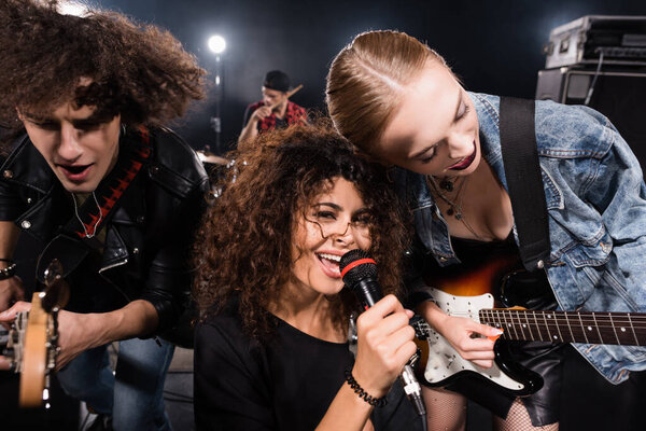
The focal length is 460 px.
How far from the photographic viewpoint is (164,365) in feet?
6.57

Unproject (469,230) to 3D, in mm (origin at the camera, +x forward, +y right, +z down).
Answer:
(1672, 533, 53)

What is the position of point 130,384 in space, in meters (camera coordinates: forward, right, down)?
(1.92, -0.80, 0.70)

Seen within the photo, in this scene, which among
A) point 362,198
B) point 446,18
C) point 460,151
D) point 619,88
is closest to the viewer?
point 460,151

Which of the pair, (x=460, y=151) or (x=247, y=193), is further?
(x=247, y=193)

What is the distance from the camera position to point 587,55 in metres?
2.99

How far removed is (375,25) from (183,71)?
20.3 feet

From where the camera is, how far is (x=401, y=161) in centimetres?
127

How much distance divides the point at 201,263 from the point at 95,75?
2.32 feet

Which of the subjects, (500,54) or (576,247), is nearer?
(576,247)

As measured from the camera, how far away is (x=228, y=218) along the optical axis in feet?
5.24

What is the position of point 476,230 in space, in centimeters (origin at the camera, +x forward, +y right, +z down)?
(168, 56, 5)

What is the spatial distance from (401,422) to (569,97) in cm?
244

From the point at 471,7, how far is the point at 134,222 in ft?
22.5

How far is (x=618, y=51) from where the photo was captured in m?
2.89

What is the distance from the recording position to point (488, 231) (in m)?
1.67

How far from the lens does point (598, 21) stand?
2912 millimetres

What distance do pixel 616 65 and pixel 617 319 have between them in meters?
2.25

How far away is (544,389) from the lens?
167 cm

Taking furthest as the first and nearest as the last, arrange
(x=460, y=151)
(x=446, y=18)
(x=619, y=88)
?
(x=446, y=18)
(x=619, y=88)
(x=460, y=151)

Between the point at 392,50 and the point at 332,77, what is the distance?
0.58 feet

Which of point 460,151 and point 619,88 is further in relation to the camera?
point 619,88

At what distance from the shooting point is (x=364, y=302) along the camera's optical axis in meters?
1.03
